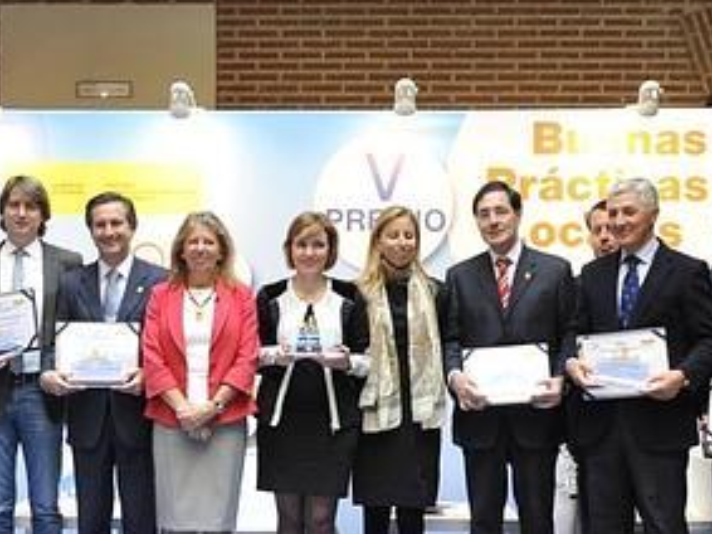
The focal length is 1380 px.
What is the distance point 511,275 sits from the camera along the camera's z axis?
16.6 feet

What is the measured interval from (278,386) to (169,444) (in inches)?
17.7

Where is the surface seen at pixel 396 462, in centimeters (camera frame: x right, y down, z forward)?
(14, 70, 498)

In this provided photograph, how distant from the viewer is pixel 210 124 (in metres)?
6.94

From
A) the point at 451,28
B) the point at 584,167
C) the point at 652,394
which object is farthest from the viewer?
the point at 451,28

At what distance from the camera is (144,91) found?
8164mm

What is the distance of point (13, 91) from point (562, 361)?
4.42m

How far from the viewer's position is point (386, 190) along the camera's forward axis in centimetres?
693

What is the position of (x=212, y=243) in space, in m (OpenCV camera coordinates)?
(-0.51, -0.08, 4.89)

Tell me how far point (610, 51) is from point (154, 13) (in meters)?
2.71

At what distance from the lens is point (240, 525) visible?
5.53 m

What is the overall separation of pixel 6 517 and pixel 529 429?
2.00 m

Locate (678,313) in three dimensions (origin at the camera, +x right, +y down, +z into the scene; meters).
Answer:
(1.12, 0.16, 4.88)

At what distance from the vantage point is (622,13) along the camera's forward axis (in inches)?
327

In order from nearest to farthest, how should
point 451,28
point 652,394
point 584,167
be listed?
point 652,394, point 584,167, point 451,28

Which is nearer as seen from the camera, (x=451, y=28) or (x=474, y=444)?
(x=474, y=444)

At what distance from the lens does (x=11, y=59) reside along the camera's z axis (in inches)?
321

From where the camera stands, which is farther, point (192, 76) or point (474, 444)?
point (192, 76)

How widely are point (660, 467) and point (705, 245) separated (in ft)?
7.54

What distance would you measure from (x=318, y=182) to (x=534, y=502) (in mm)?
2418

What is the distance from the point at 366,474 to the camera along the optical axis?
16.4 ft

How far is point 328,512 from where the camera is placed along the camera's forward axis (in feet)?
16.4

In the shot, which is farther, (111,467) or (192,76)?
(192,76)
